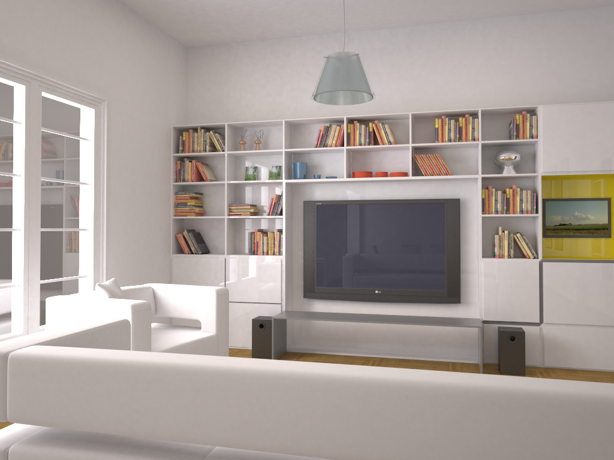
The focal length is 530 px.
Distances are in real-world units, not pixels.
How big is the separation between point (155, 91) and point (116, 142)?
0.95 m

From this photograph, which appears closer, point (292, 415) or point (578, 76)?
point (292, 415)

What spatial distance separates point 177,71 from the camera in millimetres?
6197

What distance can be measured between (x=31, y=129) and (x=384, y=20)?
3.59 metres

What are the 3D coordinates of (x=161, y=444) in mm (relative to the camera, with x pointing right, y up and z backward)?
(-525, -815, -1921)

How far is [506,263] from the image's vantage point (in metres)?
5.08

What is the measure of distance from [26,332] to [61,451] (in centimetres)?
241

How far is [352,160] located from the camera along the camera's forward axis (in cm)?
580

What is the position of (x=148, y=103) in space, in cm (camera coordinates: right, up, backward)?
(-167, 122, -559)

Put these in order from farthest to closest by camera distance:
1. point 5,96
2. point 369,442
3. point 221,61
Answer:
point 221,61 → point 5,96 → point 369,442

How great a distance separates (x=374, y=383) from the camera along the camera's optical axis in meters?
1.59

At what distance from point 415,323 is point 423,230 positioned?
41.7 inches

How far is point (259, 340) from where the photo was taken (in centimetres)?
536

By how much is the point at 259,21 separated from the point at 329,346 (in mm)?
3570

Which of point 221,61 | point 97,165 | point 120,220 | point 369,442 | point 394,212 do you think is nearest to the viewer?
point 369,442

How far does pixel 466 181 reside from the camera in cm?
548

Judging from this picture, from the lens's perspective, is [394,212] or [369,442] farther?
[394,212]

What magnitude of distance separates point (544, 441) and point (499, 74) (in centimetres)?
474

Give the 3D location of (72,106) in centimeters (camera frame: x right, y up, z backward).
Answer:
(-200, 96, -453)

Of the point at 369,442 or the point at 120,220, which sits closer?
the point at 369,442

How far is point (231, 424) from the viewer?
171 centimetres

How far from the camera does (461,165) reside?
18.0 ft

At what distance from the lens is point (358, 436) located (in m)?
1.60
